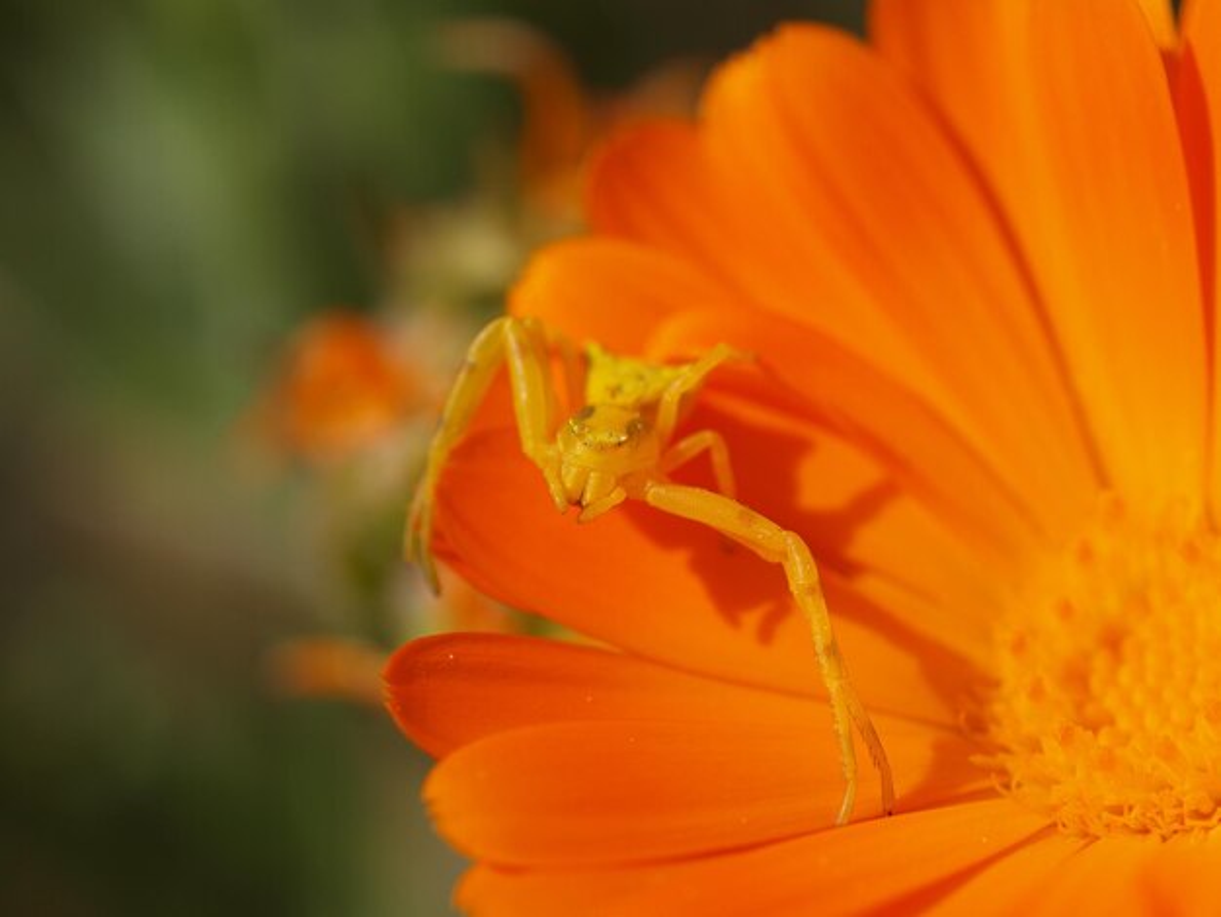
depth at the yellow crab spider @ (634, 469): 76mm
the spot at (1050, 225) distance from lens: 82mm
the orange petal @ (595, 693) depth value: 74mm
